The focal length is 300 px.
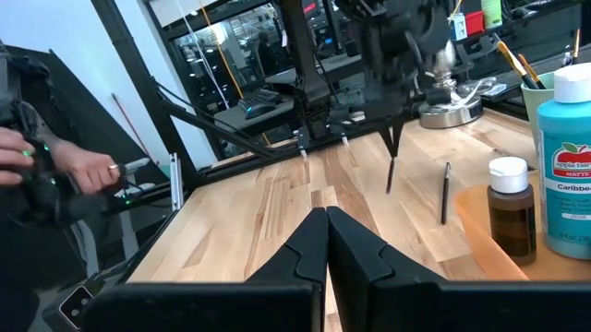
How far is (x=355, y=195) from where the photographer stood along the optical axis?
488mm

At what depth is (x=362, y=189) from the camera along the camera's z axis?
50.4cm

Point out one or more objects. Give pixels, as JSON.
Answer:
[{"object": "person", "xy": [89, 168]}]

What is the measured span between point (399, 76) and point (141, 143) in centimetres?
353.1

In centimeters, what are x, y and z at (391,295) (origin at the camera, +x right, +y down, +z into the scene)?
(1.5, 2.2, 5.0)

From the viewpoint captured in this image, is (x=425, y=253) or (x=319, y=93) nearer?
(x=425, y=253)

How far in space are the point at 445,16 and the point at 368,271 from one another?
0.43m

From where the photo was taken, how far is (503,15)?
2299 millimetres

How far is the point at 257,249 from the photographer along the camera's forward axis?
440mm

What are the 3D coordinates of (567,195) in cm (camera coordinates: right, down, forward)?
(21.4, 2.4, 23.9)

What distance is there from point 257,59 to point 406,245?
3554 mm

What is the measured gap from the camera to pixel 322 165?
0.66 metres

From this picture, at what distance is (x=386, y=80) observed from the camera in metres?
0.42

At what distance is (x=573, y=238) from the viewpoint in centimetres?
25.1

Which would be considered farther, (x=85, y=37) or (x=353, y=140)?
(x=85, y=37)

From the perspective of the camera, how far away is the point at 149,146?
3.39 m

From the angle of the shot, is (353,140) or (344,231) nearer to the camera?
(344,231)

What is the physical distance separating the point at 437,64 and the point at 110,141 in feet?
9.14
